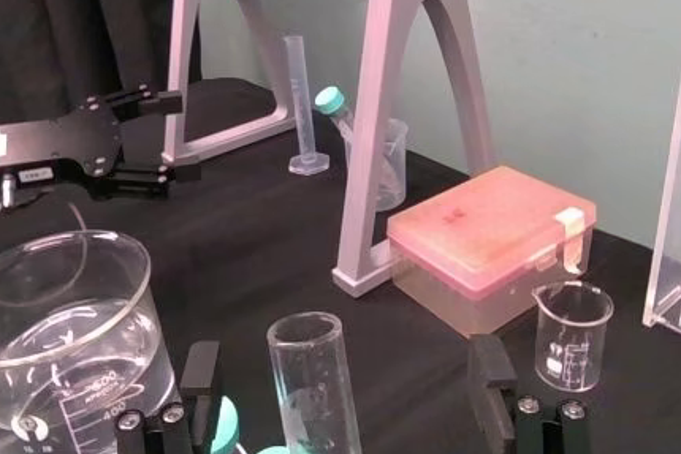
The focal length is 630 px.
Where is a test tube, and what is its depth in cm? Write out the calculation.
Location: (311, 162)
Edge pixels: (304, 54), (309, 174)
Size in pixels = √((309 − 304)² + (174 − 54)²) = 120 px
Real size ≈ 11.8 cm
Distance = focal length × real size ÷ size in pixels = 630 × 11.8 ÷ 120 = 62.0 cm
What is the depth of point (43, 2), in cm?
109.5
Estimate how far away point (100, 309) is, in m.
0.316
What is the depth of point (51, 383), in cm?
24.9
